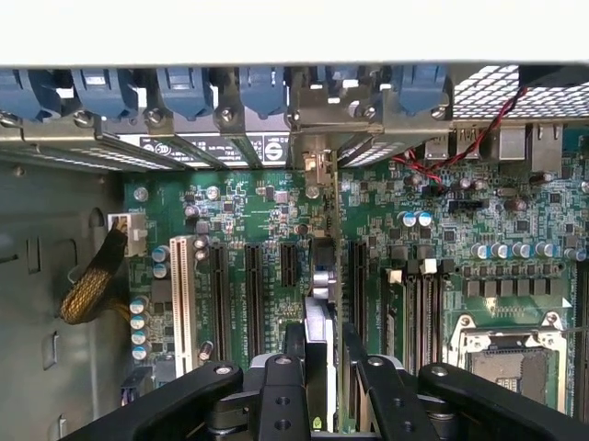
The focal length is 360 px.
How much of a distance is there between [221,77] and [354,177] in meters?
0.132

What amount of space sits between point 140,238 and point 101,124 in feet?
0.358

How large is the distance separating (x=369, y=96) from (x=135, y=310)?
0.577ft

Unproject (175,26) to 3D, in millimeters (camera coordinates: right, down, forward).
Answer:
(-20, -33, 60)

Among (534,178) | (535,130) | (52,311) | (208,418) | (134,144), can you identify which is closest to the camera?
(208,418)

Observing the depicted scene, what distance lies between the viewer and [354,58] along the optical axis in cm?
6.2

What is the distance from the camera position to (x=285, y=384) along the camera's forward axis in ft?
0.306

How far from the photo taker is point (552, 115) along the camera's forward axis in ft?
0.572

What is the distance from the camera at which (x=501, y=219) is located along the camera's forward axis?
0.219 metres

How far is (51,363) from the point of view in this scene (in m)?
0.154

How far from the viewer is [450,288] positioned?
221 mm

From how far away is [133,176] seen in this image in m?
0.211

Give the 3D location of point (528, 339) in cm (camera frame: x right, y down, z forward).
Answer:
(14.6, 7.2, 22.3)

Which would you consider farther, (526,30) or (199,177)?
(199,177)

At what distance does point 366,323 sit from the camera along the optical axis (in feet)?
0.719

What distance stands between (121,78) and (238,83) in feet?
0.095

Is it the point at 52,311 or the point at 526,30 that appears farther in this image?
the point at 52,311

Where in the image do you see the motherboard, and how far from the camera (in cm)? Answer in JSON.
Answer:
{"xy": [268, 220], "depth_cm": 21.5}

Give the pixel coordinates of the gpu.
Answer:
(317, 312)
